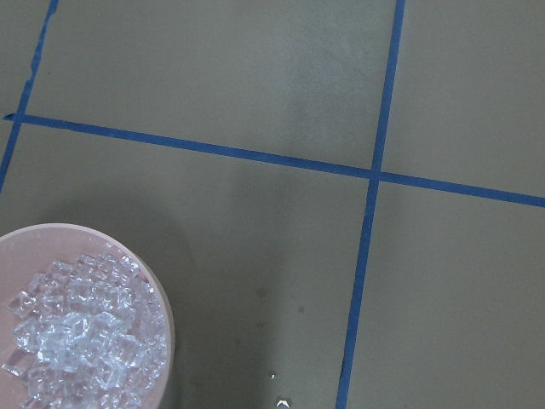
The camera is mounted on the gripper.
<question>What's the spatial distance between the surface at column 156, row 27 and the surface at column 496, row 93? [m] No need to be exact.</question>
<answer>0.39 m.</answer>
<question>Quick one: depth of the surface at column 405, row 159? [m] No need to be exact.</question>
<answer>0.42 m.</answer>
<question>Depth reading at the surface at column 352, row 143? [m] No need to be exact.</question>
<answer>0.42 m.</answer>
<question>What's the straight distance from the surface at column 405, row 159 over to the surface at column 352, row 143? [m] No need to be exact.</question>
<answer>0.06 m.</answer>
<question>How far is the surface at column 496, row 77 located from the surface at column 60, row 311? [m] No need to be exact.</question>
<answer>0.51 m.</answer>
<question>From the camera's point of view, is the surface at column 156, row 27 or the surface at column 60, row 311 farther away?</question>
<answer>The surface at column 156, row 27.</answer>
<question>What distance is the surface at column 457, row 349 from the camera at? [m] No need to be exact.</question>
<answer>0.38 m.</answer>
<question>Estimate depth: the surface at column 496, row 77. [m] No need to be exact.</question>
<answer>0.43 m.</answer>
